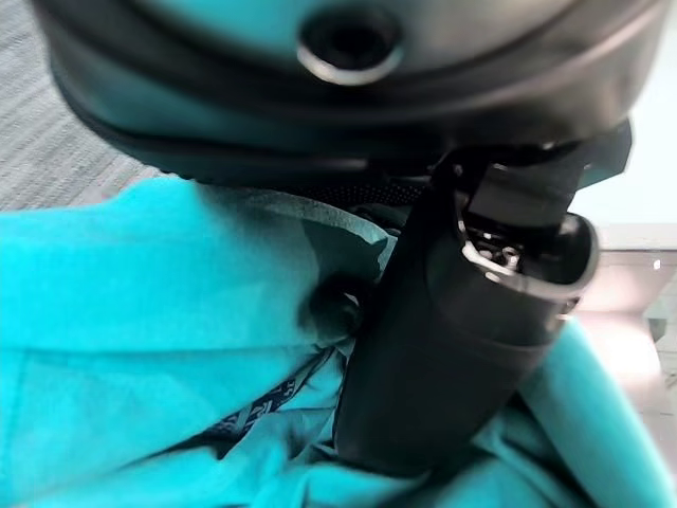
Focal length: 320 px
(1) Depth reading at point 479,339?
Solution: Approximately 7.0 cm.
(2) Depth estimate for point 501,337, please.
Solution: Approximately 6.9 cm.
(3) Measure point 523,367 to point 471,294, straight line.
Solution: Approximately 2.3 cm.
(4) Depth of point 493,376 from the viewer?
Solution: Approximately 7.4 cm.
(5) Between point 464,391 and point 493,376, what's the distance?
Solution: Approximately 0.8 cm.
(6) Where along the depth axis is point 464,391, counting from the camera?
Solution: Approximately 7.7 cm.
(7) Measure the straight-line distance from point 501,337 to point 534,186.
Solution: Approximately 3.2 cm.
